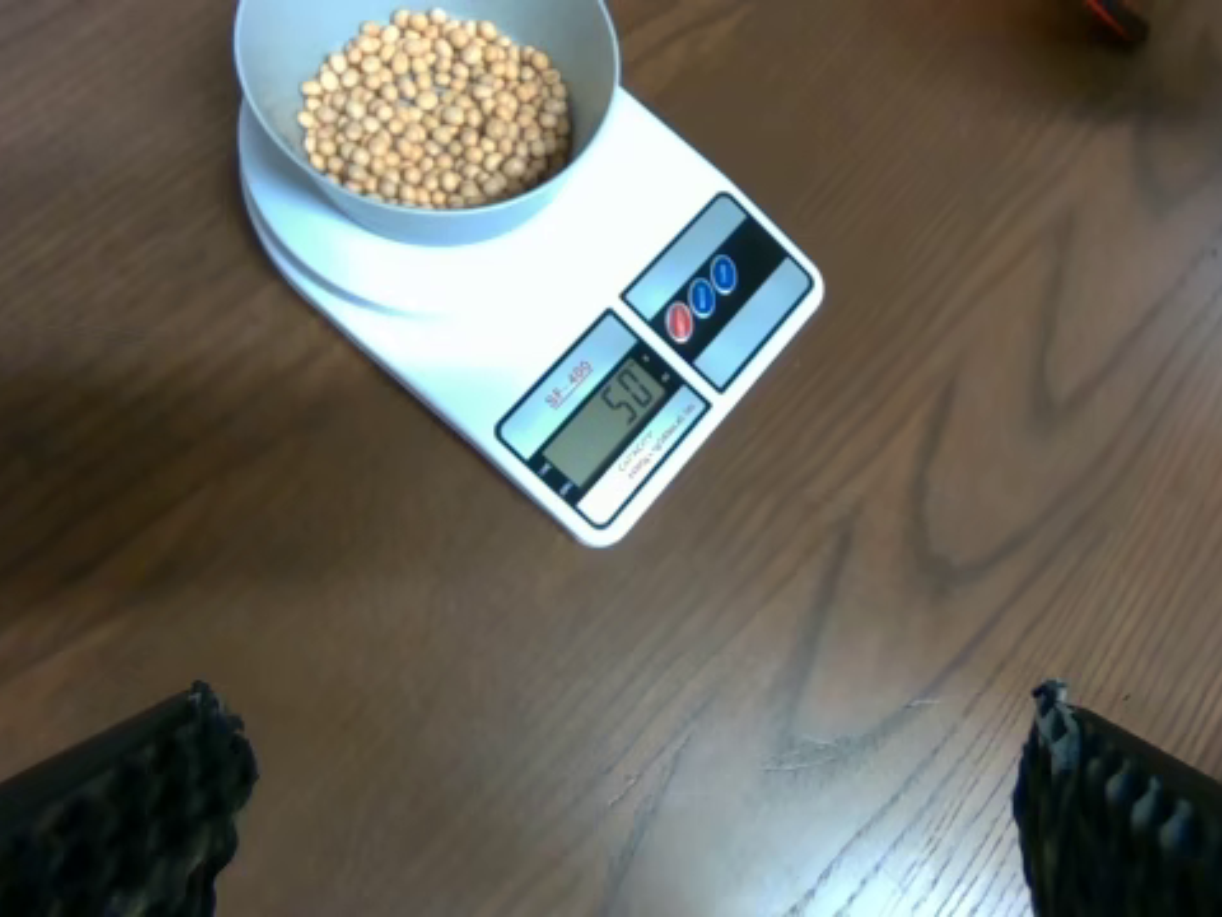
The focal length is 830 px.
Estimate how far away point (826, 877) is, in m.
0.30
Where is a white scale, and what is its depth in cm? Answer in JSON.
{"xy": [586, 332], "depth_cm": 31.4}
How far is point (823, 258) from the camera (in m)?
0.37
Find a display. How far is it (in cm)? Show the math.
Location: (614, 411)
Edge pixels: (562, 469), (647, 375)
Size in the image = √((647 - 562)² + (469 - 375)²) = 127 px
True size ≈ 4.9 cm
Distance from the camera = focal length × true size / size in the image = 830 × 4.9 / 127 = 32.0 cm
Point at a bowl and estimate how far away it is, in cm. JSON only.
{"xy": [296, 49], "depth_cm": 27.6}
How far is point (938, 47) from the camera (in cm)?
40.7
